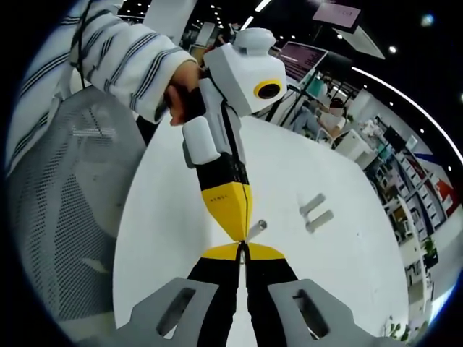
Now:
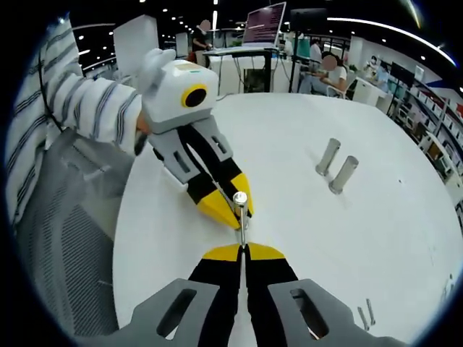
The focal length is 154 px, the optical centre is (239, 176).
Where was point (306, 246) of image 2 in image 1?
hidden
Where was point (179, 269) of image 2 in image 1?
[190, 269]
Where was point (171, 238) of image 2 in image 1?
[184, 241]
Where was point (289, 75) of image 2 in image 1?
[290, 106]
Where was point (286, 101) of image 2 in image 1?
[288, 140]
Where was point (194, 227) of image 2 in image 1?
[206, 235]
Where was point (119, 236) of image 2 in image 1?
[126, 227]
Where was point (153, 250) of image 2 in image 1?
[165, 249]
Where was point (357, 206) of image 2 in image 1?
[322, 245]
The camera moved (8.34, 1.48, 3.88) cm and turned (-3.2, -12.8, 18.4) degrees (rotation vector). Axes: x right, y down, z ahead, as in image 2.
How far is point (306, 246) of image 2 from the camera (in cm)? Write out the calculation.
Match in image 1: hidden, so can't triangulate
Depth by eye: about 16.0 cm
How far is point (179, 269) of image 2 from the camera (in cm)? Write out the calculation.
Match in image 1: (190, 269)
Lens distortion: too large to triangulate
Depth by eye: about 14.3 cm
